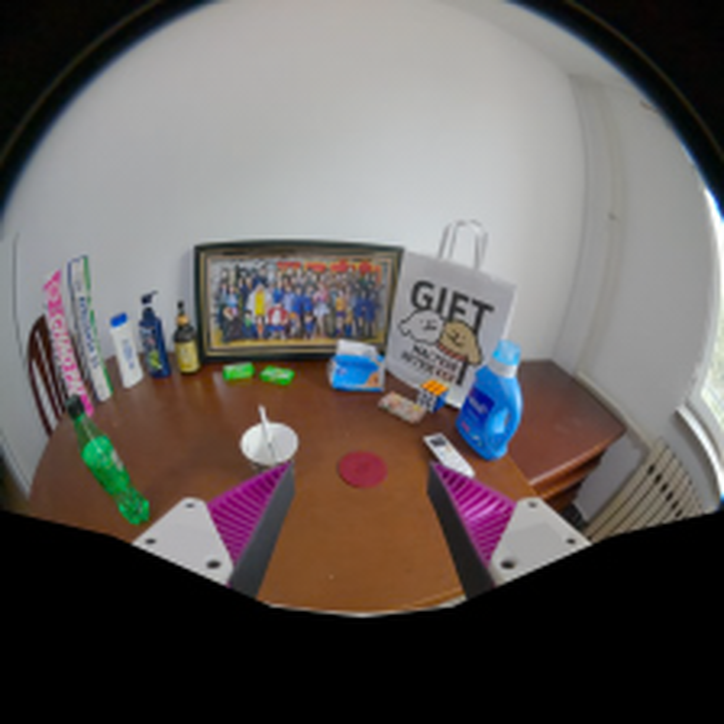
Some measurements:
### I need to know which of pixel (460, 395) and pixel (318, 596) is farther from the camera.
Between pixel (460, 395) and pixel (318, 596), the one lying at greater depth is pixel (460, 395).

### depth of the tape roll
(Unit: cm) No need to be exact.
I'd need a view that shows the tape roll, and this one doesn't.

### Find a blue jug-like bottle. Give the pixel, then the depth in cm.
(492, 402), 52cm

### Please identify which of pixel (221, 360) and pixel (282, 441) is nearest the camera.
In the depth comparison of pixel (221, 360) and pixel (282, 441), the closer one is pixel (282, 441).

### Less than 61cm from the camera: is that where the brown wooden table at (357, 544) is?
Yes

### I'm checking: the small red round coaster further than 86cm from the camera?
No

